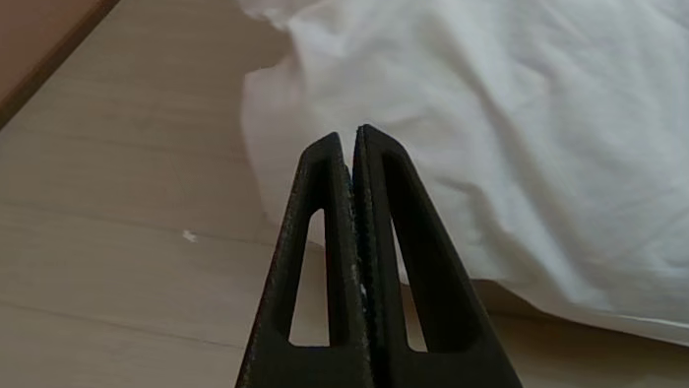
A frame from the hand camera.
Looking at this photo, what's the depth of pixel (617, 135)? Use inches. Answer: 22.7 inches
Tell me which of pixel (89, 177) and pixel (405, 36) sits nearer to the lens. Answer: pixel (405, 36)
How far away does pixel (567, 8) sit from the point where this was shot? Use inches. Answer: 22.0 inches
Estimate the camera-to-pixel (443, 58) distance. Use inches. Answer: 22.6 inches
